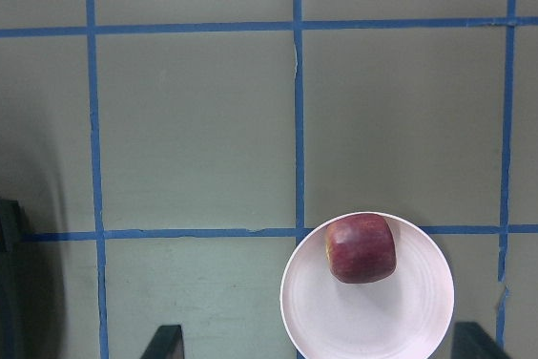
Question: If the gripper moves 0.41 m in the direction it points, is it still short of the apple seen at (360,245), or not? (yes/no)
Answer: No.

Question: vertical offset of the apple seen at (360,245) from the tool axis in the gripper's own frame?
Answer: The gripper should go 4.0 cm down.

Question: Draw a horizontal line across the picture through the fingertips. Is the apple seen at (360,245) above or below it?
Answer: The apple seen at (360,245) appears above the fingertips in the picture.

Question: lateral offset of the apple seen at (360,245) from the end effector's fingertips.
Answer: Something like 5.8 cm right.

